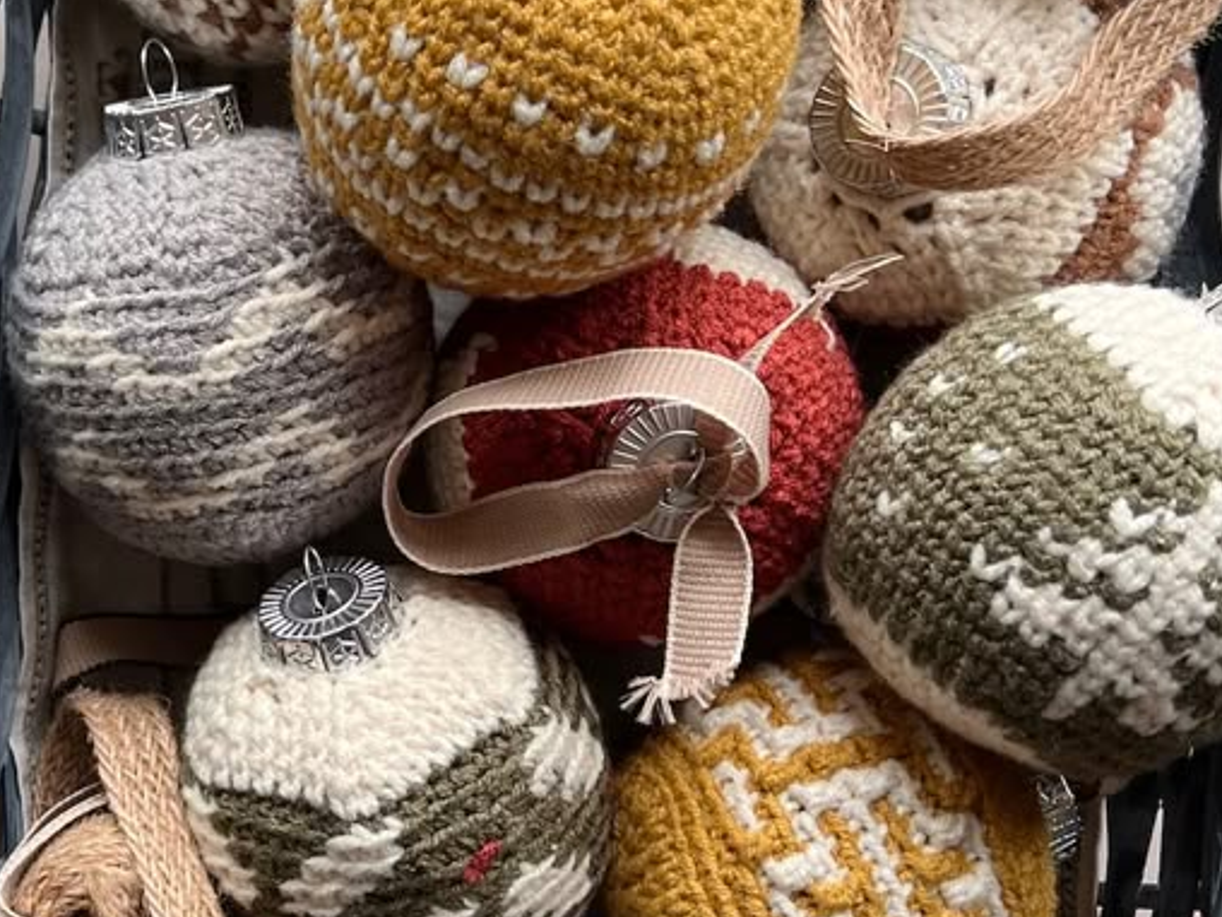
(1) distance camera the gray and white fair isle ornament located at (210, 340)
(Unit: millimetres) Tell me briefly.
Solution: It's about 559 mm away.
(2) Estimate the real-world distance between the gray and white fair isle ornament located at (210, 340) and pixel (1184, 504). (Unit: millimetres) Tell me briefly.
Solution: It's about 172 mm.
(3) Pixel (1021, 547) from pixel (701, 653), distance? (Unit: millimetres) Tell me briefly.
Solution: Best guess: 62 mm.
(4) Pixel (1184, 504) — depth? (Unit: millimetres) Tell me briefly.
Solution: 528 mm from the camera.
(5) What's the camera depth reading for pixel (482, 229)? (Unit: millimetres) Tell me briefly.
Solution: 536 mm, roughly.
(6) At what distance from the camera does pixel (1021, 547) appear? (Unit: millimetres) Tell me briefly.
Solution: Roughly 533 mm from the viewpoint.
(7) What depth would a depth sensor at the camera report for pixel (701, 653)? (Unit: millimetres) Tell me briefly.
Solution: Close to 562 mm.
